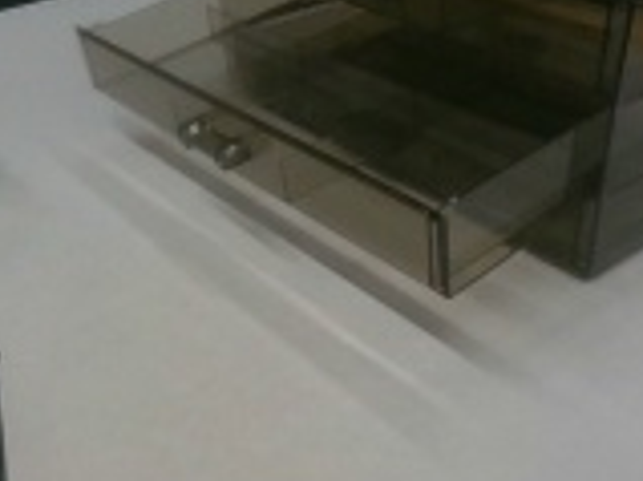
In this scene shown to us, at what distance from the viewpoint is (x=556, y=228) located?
31.7cm

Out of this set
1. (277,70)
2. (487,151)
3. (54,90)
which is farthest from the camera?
(54,90)

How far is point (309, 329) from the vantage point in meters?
0.304

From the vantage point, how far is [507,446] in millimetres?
254

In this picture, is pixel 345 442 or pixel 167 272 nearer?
pixel 345 442

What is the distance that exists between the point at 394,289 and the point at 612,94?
100mm

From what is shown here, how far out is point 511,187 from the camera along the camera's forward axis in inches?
10.75

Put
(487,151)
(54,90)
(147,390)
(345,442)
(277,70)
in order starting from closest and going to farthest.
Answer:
1. (345,442)
2. (147,390)
3. (487,151)
4. (277,70)
5. (54,90)

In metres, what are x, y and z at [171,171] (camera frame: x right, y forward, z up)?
(-0.068, 0.405, 0.031)

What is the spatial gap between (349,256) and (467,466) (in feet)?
0.376

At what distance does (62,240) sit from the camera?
0.361 metres

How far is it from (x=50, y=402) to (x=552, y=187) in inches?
6.98

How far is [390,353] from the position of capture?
0.291 m

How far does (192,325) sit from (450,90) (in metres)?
0.132

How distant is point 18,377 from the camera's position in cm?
29.1

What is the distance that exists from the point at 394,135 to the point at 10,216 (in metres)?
0.167

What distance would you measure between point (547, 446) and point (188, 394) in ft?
0.370

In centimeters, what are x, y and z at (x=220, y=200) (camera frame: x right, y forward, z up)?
(-4.3, 38.2, 1.7)

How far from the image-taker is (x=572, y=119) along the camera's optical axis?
0.294 metres

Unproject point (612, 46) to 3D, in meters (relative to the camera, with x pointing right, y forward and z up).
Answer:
(0.090, 0.276, 0.060)

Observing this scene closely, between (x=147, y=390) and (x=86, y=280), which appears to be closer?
(x=147, y=390)

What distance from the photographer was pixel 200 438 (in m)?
0.263
